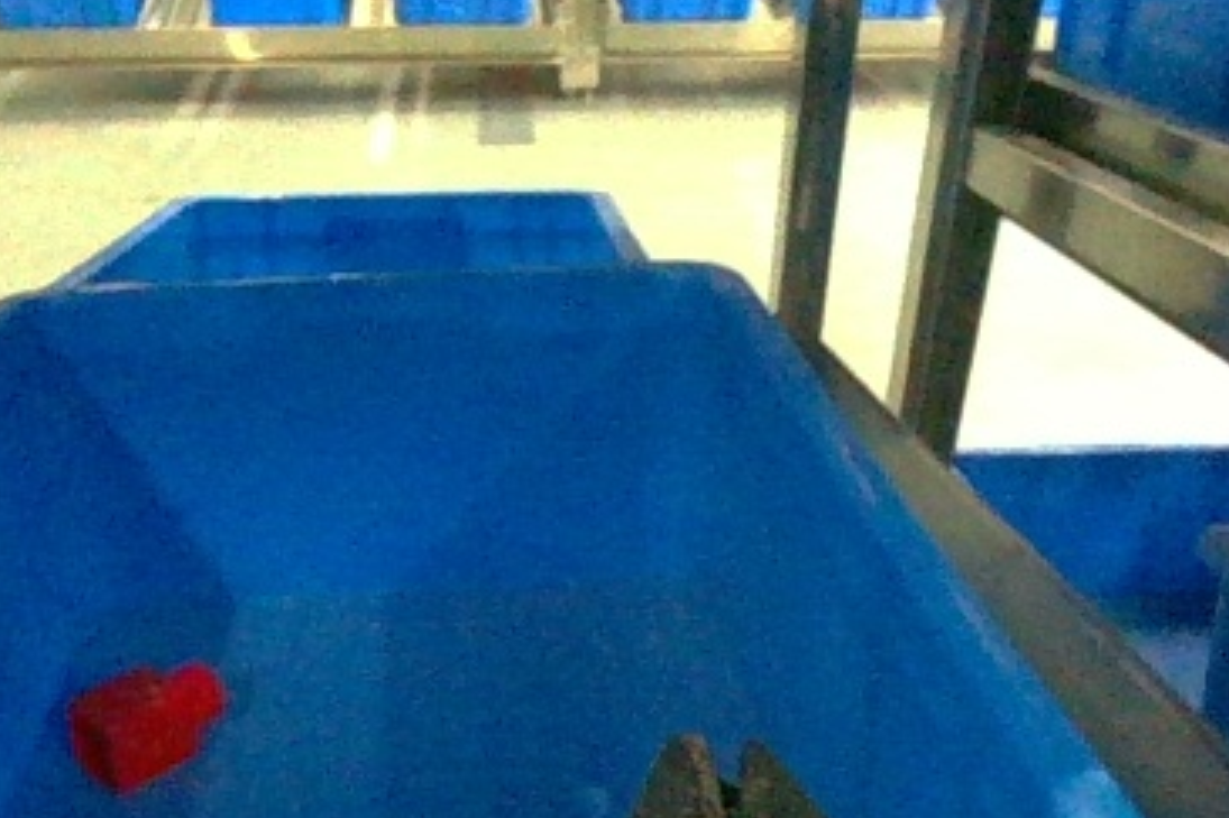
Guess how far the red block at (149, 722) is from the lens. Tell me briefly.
The depth of the red block at (149, 722) is 0.531 metres.
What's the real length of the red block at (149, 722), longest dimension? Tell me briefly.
The maximum extent of the red block at (149, 722) is roughly 0.064 metres.
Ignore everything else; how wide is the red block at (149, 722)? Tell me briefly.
Side to side, the width of the red block at (149, 722) is about 0.043 metres.
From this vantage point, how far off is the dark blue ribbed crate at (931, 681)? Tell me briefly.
The range from the camera to the dark blue ribbed crate at (931, 681) is 0.344 metres.
